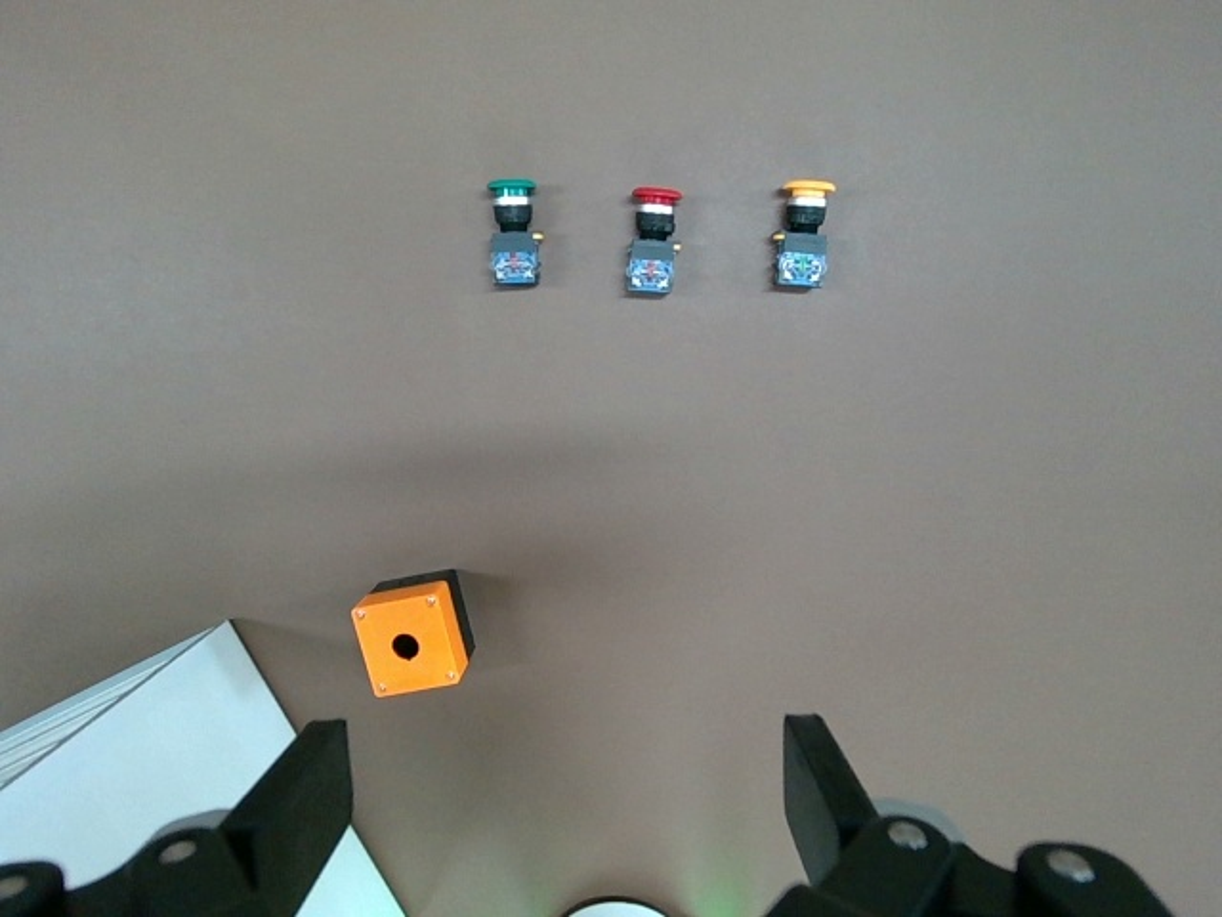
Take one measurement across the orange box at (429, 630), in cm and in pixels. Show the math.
Physical span ≈ 8.6 cm
Opposite edges: (361, 647), (467, 621)
Apparent span = √((467 − 361)² + (647 − 621)²) = 109 px
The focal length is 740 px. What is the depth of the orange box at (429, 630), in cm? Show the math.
Depth = focal length × physical span ÷ apparent span = 740 × 8.6 ÷ 109 = 58.4 cm
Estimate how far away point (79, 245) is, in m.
0.59
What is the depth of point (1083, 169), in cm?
56.0
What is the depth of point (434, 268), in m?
0.59
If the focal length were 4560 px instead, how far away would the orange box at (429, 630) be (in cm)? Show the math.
Depth = focal length × physical span ÷ apparent span = 4560 × 8.6 ÷ 109 = 359.8 cm
